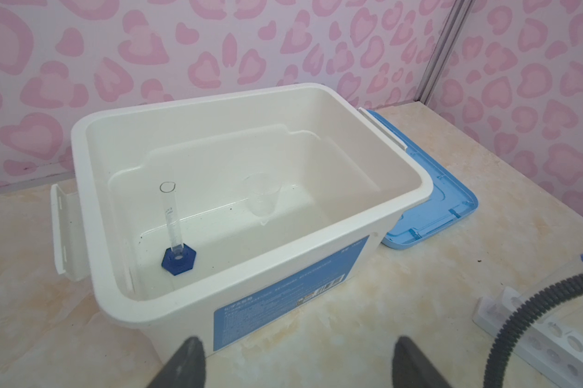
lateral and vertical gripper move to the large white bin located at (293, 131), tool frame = right: 0.3 cm and down: 7.0 cm
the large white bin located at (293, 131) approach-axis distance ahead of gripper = 39.9 cm
